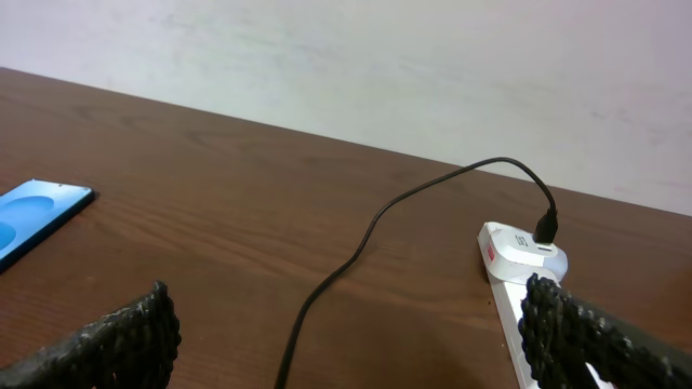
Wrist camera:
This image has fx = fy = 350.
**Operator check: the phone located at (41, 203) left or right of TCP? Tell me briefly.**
The phone located at (41, 203) lies to the gripper's left.

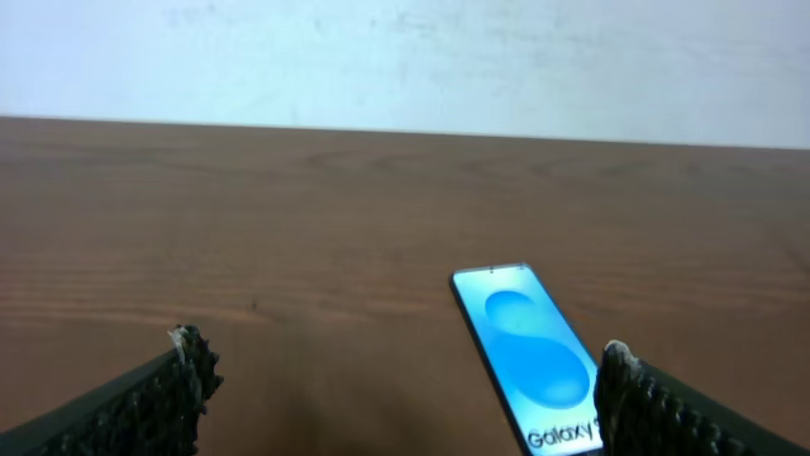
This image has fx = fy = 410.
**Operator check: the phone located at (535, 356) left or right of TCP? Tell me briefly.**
The phone located at (535, 356) lies to the gripper's right.

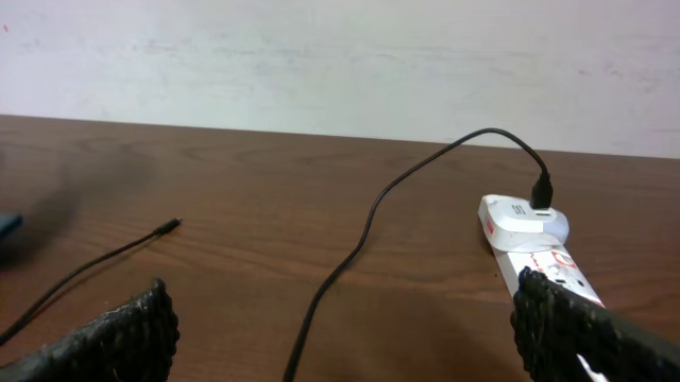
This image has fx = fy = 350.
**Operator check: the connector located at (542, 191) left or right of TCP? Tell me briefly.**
The connector located at (542, 191) lies to the gripper's right.

